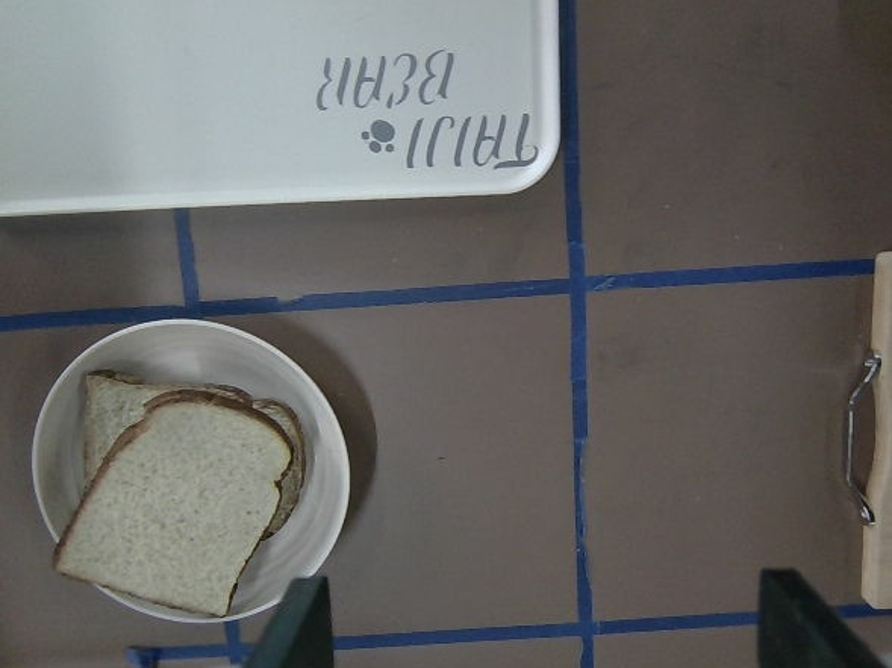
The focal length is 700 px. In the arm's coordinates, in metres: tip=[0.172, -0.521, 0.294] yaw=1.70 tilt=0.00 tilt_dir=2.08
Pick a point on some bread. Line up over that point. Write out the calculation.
Bread: at (173, 515)
Spot straight below the gripper: (506, 373)
Error right in the picture ~ -0.203 m
Error up in the picture ~ -0.075 m
Picture right, in the arm's axes = (cos(yaw), sin(yaw)) = (cos(1.70), sin(1.70)) = (-0.129, 0.992)
Picture up, in the arm's axes = (-sin(yaw), cos(yaw)) = (-0.992, -0.129)
Move = error right * picture right + error up * picture up = -0.203 * (-0.129, 0.992) + (-0.075) * (-0.992, -0.129) = (0.101, -0.192) m
Target = tip + move = (0.172, -0.521) + (0.101, -0.192) = (0.273, -0.713) m
Length of the move = sqrt(0.101**2 + (-0.192)**2) = 0.217 m
Lined up to begin with (within 0.02 m)? 0.217 >= 0.02, so no
